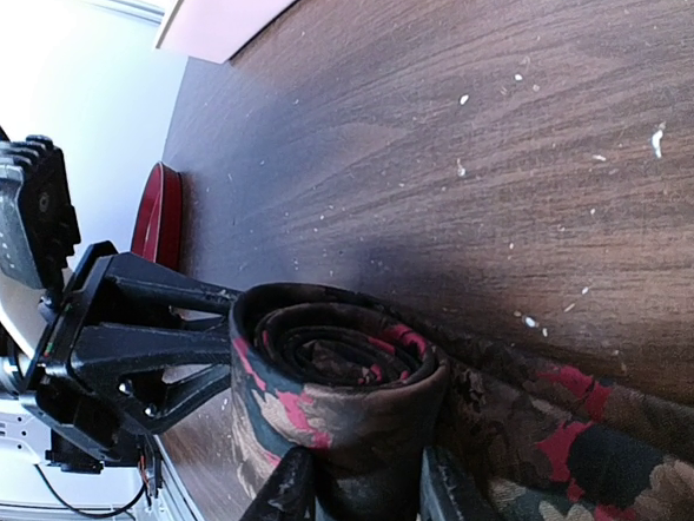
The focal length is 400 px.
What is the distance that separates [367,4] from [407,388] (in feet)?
0.620

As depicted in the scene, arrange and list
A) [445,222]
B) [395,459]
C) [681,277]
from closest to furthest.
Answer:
[681,277]
[395,459]
[445,222]

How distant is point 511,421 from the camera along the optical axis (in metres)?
0.093

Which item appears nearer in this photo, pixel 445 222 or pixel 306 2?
pixel 445 222

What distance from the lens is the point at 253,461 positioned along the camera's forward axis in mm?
100

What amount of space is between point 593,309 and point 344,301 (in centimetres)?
7.7

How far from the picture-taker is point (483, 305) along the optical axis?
0.353ft

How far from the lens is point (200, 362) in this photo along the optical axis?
151 millimetres

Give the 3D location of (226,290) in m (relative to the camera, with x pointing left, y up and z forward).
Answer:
(0.054, -0.013, 0.173)

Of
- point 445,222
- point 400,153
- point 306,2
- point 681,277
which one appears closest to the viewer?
point 681,277

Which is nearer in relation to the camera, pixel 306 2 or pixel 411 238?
pixel 411 238

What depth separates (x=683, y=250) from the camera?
0.065 m

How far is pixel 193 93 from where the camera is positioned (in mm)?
519

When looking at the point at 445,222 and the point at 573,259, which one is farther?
the point at 445,222

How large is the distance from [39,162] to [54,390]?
0.301 feet

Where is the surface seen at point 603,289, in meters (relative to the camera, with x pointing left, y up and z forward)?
(-0.060, -0.007, 0.080)

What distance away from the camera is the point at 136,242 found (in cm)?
59.7

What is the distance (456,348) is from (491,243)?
3.2cm

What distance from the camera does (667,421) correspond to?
62mm

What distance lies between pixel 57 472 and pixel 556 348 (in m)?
0.853

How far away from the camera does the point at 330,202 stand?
17.9cm

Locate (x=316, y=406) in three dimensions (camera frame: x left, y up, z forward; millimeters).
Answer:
(7, -31, 82)

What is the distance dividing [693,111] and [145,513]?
2.454 ft
